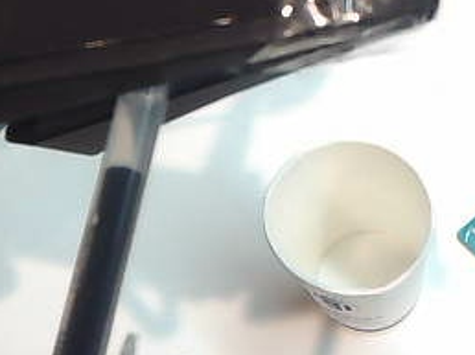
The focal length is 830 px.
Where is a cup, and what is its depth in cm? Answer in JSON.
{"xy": [348, 230], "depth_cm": 43.7}
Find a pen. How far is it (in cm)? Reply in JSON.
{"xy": [107, 249], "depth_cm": 12.5}
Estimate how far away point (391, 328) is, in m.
0.412
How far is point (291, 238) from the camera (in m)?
0.390
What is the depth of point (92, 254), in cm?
12.5
